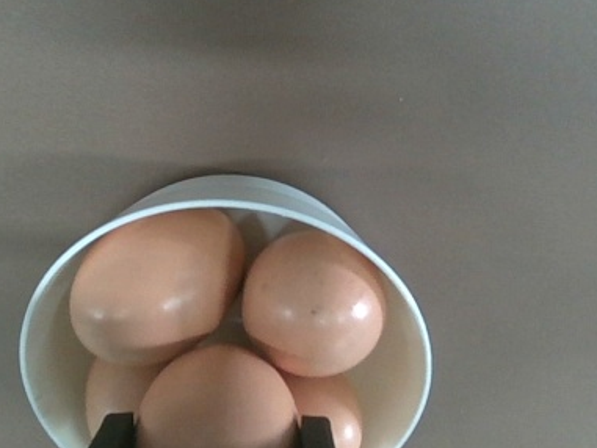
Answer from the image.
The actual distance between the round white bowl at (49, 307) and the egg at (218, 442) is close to 7 cm.
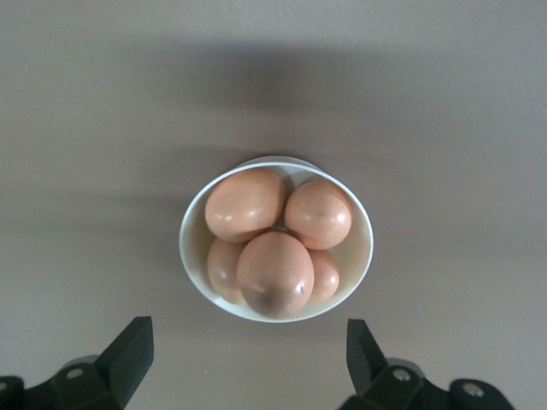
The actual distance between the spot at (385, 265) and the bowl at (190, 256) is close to 15 cm.
